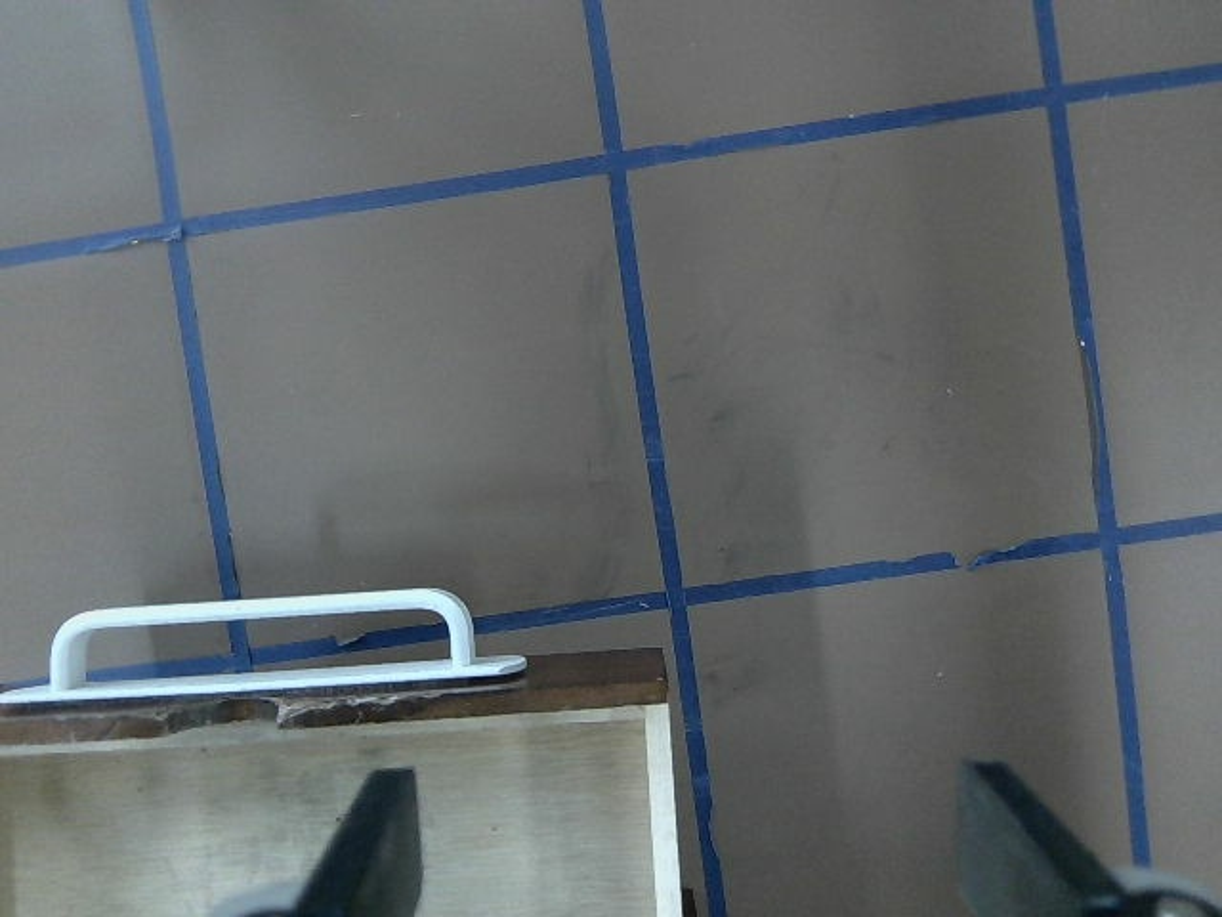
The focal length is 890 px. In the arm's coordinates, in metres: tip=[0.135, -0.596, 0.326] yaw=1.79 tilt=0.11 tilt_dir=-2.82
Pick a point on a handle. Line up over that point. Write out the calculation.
Handle: pixel (69, 648)
Where the gripper would land: (650, 569)
Gap right in the picture ≈ -0.233 m
Gap up in the picture ≈ -0.010 m
Picture right, in the arm's axes = (cos(yaw), sin(yaw)) = (cos(1.79), sin(1.79)) = (-0.217, 0.976)
Picture up, in the arm's axes = (-sin(yaw), cos(yaw)) = (-0.976, -0.217)
Move = gap right × picture right + gap up × picture up = -0.233 × (-0.217, 0.976) + (-0.010) × (-0.976, -0.217) = (0.060, -0.225) m
Target = tip + move = (0.135, -0.596) + (0.060, -0.225) = (0.195, -0.821) m
Length of the move = √(0.060² + (-0.225)²) = 0.233 m
Lined up before the move (within 0.02 m)? 0.233 ≥ 0.02, so no
